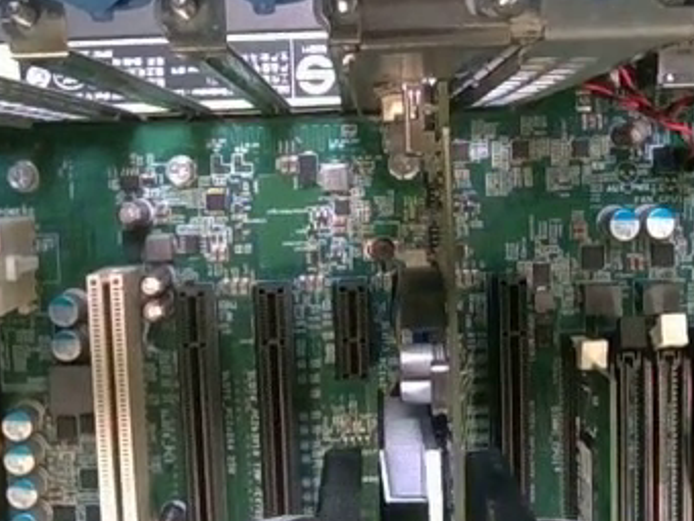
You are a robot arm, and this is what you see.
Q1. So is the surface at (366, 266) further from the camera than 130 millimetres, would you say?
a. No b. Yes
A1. b. Yes

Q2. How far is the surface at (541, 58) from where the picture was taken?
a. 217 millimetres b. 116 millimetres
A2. b. 116 millimetres

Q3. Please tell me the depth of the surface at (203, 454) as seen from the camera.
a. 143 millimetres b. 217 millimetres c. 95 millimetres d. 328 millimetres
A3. b. 217 millimetres

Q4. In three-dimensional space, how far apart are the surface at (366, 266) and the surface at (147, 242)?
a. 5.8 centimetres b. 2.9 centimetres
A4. a. 5.8 centimetres

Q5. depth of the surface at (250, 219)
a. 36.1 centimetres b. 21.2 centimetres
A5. b. 21.2 centimetres

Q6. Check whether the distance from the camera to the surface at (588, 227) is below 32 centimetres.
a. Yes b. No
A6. a. Yes

